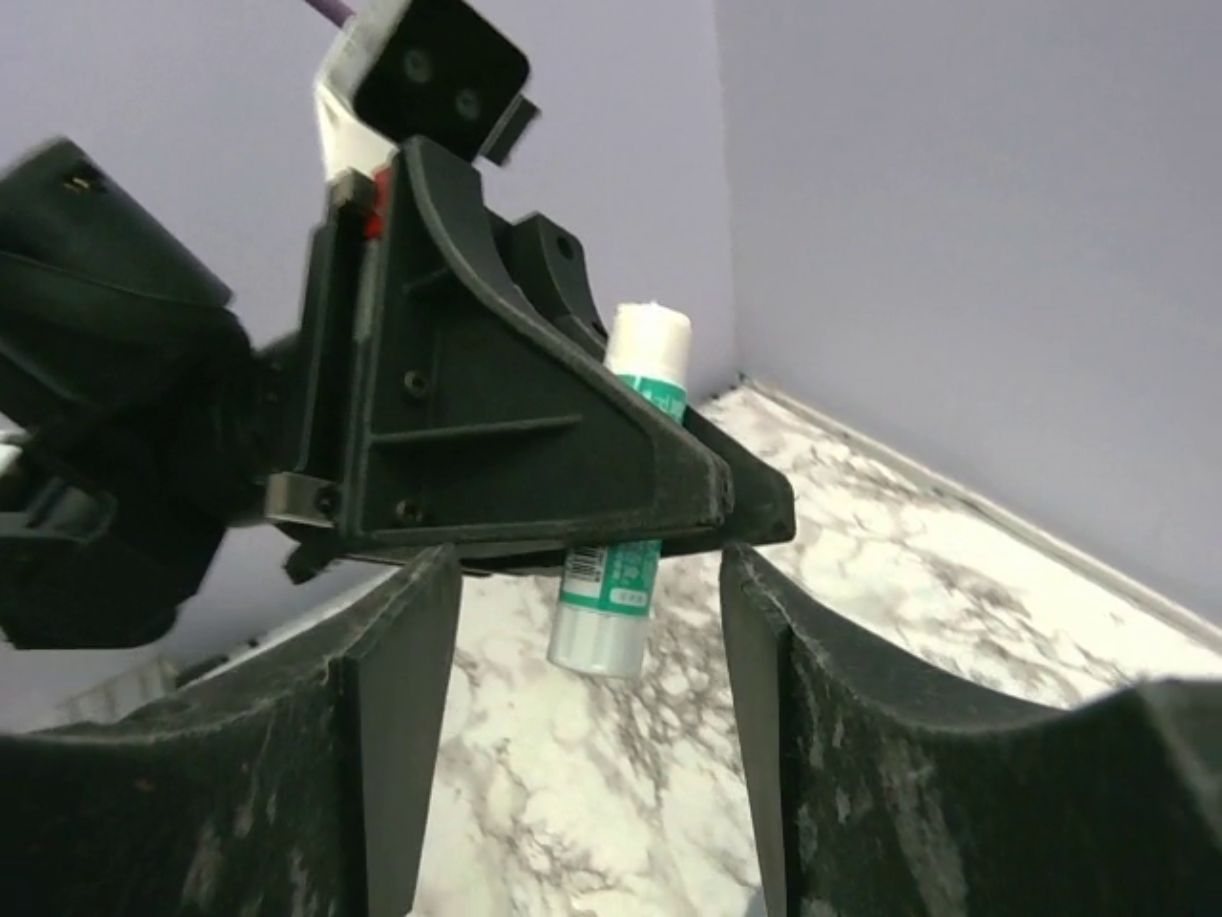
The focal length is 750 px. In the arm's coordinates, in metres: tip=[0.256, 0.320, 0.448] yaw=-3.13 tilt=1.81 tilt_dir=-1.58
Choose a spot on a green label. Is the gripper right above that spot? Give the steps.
Green label: pixel (613, 577)
Spot straight below the gripper: (587, 562)
Error right in the image ≈ 0.005 m
Error up in the image ≈ -0.003 m
Image right, in the arm's axes = (cos(yaw), sin(yaw)) = (cos(-3.13), sin(-3.13)) = (-1.000, -0.012)
Image up, in the arm's axes = (-sin(yaw), cos(yaw)) = (0.012, -1.000)
Move = error right · image right + error up · image up = 0.005 · (-1.000, -0.012) + (-0.003) · (0.012, -1.000) = (-0.005, 0.003) m
Target = tip + move = (0.256, 0.320) + (-0.005, 0.003) = (0.251, 0.323) m
Distance to move = √((-0.005)² + 0.003²) = 0.006 m
Lined up (within 0.02 m)? 0.006 < 0.02, so yes
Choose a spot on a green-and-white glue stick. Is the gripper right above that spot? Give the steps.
Green-and-white glue stick: pixel (600, 629)
Spot straight below the gripper: (587, 562)
Error right in the image ≈ 0.001 m
Error up in the image ≈ -0.010 m
Image right, in the arm's axes = (cos(yaw), sin(yaw)) = (cos(-3.13), sin(-3.13)) = (-1.000, -0.012)
Image up, in the arm's axes = (-sin(yaw), cos(yaw)) = (0.012, -1.000)
Move = error right · image right + error up · image up = 0.001 · (-1.000, -0.012) + (-0.010) · (0.012, -1.000) = (-0.001, 0.010) m
Target = tip + move = (0.256, 0.320) + (-0.001, 0.010) = (0.255, 0.330) m
Distance to move = √((-0.001)² + 0.010²) = 0.010 m
Lined up (within 0.02 m)? 0.010 < 0.02, so yes
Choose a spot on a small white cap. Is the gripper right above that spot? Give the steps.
Small white cap: pixel (652, 335)
Spot straight below the gripper: (587, 562)
Error right in the image ≈ 0.016 m
Error up in the image ≈ 0.031 m
Image right, in the arm's axes = (cos(yaw), sin(yaw)) = (cos(-3.13), sin(-3.13)) = (-1.000, -0.012)
Image up, in the arm's axes = (-sin(yaw), cos(yaw)) = (0.012, -1.000)
Move = error right · image right + error up · image up = 0.016 · (-1.000, -0.012) + 0.031 · (0.012, -1.000) = (-0.016, -0.031) m
Target = tip + move = (0.256, 0.320) + (-0.016, -0.031) = (0.240, 0.289) m
Distance to move = √((-0.016)² + (-0.031)²) = 0.035 m
Lined up (within 0.02 m)? 0.035 ≥ 0.02, so no
